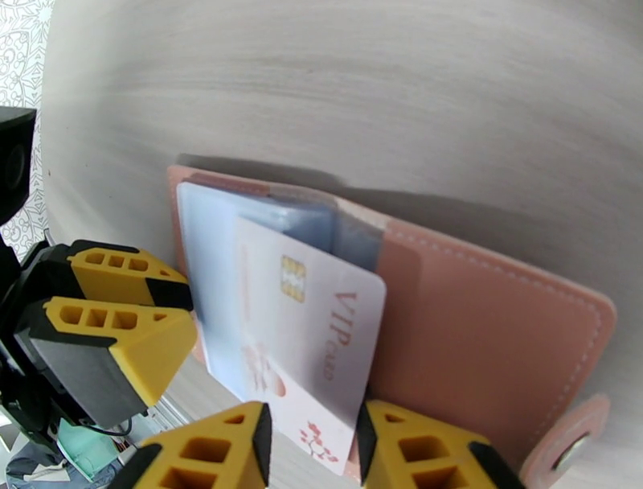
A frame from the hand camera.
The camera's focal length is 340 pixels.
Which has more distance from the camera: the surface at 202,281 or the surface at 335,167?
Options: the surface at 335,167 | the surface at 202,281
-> the surface at 202,281
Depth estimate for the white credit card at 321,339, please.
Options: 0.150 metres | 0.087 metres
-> 0.087 metres
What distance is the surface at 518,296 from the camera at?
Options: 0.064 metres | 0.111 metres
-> 0.064 metres
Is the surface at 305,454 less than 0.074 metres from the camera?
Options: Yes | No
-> No
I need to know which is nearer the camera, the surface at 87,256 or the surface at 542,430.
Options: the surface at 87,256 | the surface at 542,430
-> the surface at 542,430
